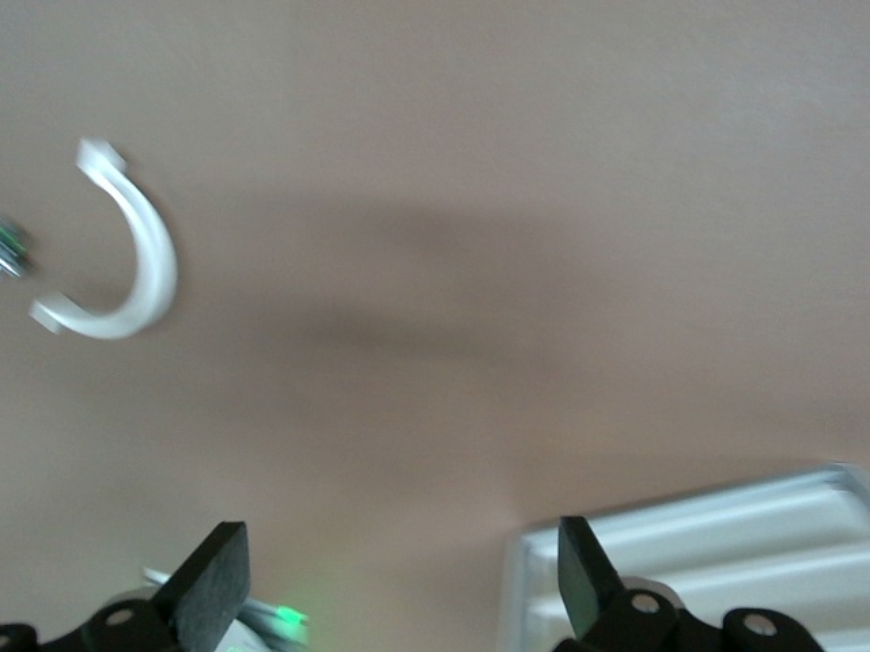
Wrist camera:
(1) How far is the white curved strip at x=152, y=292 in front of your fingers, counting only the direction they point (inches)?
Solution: 12.9 in.
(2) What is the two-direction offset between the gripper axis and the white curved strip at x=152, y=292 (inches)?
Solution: Left: 10.1 in, up: 2.8 in.
